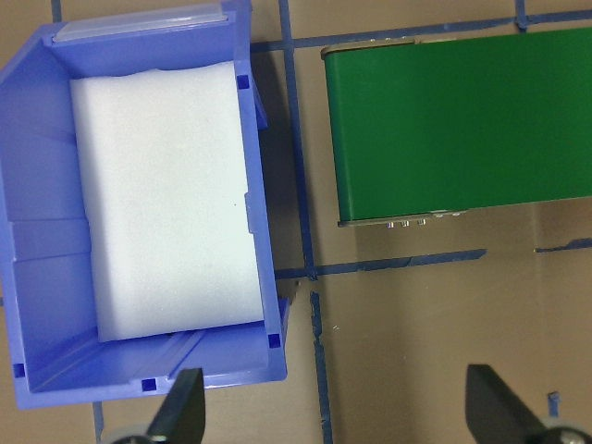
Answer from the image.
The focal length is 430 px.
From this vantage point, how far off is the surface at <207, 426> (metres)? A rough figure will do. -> Depth: 0.45 m.
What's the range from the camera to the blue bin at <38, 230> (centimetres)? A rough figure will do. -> About 35 cm.
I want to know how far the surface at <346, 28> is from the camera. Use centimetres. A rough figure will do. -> Close to 44 cm.
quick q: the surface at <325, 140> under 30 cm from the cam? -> No.
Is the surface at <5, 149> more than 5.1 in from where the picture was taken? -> Yes.
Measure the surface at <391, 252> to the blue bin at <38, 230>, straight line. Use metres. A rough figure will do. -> Estimated: 0.32 m.
